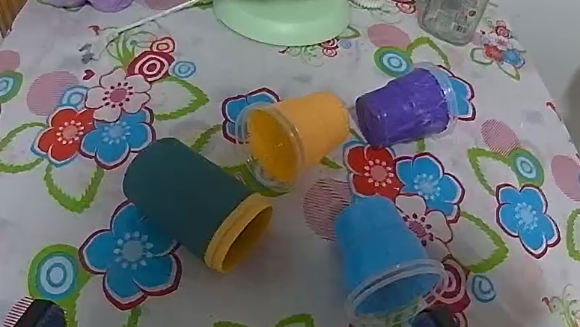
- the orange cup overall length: 9 cm
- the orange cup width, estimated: 6 cm
